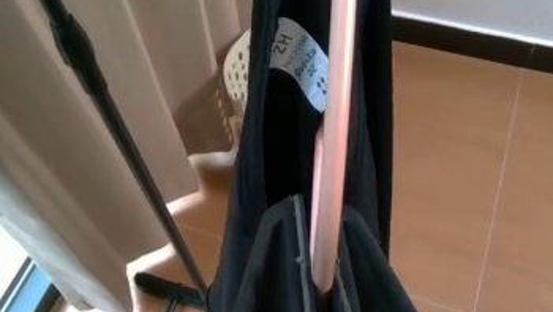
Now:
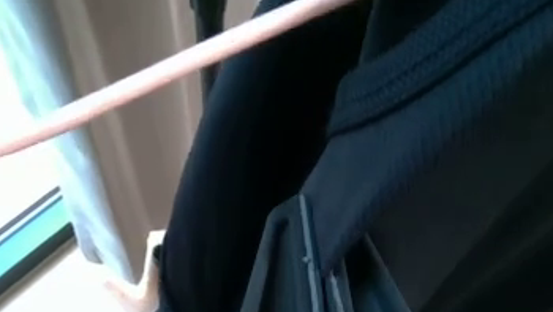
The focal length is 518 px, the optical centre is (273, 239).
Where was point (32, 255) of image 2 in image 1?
out of view
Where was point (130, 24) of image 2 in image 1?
[27, 93]
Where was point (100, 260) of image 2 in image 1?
[90, 305]
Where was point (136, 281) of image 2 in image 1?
out of view
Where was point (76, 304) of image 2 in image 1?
out of view
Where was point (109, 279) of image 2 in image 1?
out of view
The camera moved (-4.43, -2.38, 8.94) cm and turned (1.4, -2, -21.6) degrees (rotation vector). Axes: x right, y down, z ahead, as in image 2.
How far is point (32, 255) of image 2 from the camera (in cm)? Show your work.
In image 1: out of view, so can't triangulate
Estimated depth ≈ 120.2 cm
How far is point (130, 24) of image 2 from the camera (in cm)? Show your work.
In image 1: (27, 93)
Lens distortion: small
Without the rotation = (27, 93) rotated by (-1.4, 2, 21.6) degrees = (117, 33)
Disparity in x = 117 - 130 = -13 px
Pixels from centre = 117 - 273 = -156 px
Depth = (focal length · move right - pixels from centre · move ahead) / disparity = (518 · (-4.43) - (-156) · 8.94) / (-13) = (-2294.74 - (-1394.64)) / (-13) = -900.1 / (-13) = 69.2 cm
